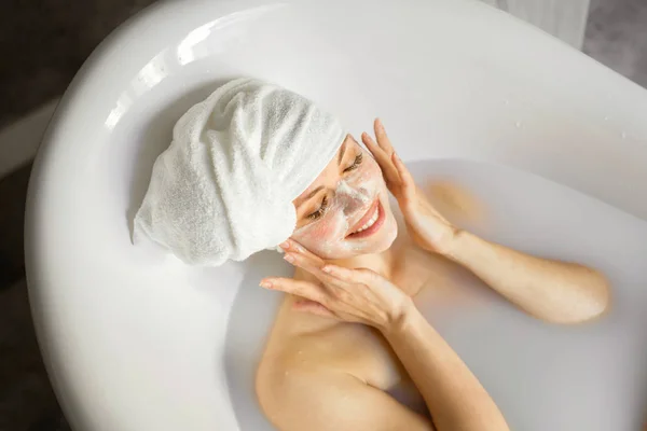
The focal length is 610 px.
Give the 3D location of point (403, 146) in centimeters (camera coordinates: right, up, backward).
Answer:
(17, 15, -129)

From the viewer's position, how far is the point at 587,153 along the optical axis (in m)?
1.17

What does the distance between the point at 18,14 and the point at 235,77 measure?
931 mm

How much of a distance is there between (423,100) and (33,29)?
1.05 meters

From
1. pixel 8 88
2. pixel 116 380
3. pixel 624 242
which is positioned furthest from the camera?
pixel 8 88

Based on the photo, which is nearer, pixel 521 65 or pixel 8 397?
pixel 521 65

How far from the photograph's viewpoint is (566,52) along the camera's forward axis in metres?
1.08

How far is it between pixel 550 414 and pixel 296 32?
0.86 metres

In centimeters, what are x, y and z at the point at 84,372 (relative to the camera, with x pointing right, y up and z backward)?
(-30, -20, -77)

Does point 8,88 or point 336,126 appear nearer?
point 336,126

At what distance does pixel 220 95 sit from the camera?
2.86 feet

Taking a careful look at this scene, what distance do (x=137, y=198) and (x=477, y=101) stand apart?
0.68 m

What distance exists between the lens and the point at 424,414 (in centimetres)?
104

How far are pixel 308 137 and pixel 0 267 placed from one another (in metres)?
0.96

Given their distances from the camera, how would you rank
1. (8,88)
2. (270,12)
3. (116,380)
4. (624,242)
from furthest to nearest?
(8,88)
(624,242)
(270,12)
(116,380)

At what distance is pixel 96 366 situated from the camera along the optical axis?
78 centimetres

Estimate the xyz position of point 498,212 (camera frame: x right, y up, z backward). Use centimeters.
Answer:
(37, 1, -129)

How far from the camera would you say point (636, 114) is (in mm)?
1069

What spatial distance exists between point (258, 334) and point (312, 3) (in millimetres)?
595

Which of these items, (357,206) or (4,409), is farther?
(4,409)

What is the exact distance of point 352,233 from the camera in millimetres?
921

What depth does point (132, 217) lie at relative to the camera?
88cm

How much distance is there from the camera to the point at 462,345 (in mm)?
1198
